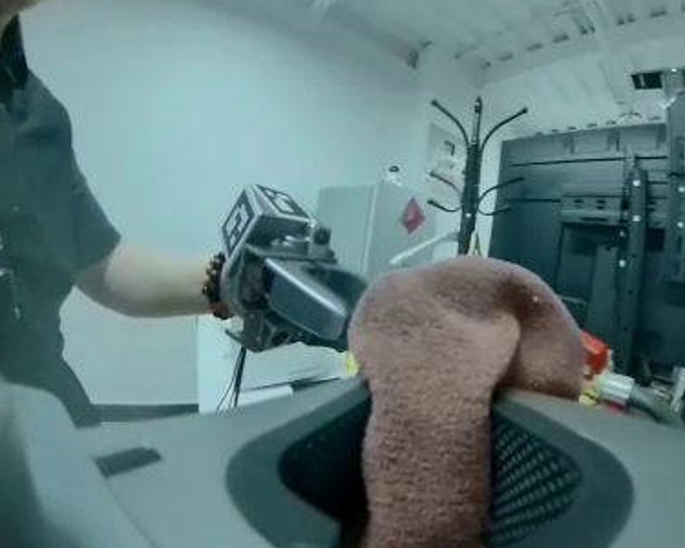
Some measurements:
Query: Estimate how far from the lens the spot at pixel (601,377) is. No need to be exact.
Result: 118 millimeters
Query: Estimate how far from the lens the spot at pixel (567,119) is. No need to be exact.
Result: 1997 millimeters
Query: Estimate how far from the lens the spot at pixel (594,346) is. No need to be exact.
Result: 126 millimeters
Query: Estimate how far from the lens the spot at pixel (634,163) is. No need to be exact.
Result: 434 millimeters
